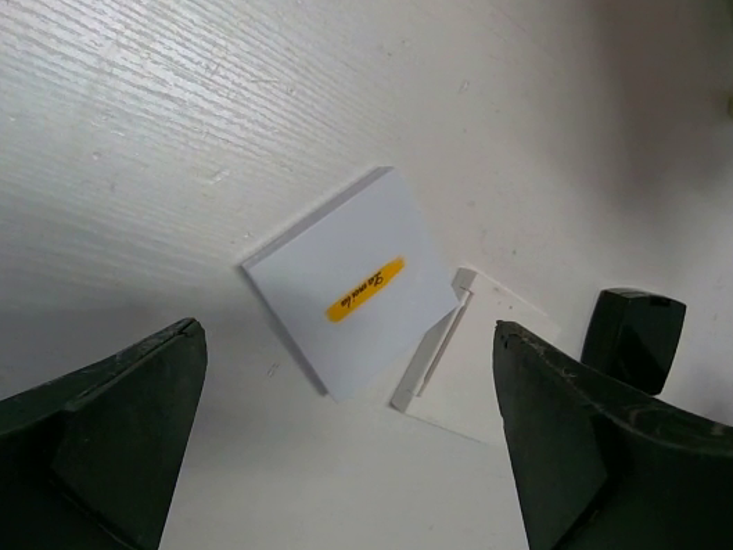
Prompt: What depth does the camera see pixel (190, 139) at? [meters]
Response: 0.195 m

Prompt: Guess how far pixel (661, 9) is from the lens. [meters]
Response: 0.298 m

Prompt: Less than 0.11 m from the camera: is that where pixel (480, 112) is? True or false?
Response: false

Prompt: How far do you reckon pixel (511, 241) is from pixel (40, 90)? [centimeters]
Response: 21.5 cm

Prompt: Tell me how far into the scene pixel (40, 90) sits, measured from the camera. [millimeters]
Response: 170 mm

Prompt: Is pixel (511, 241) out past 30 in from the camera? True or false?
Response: false

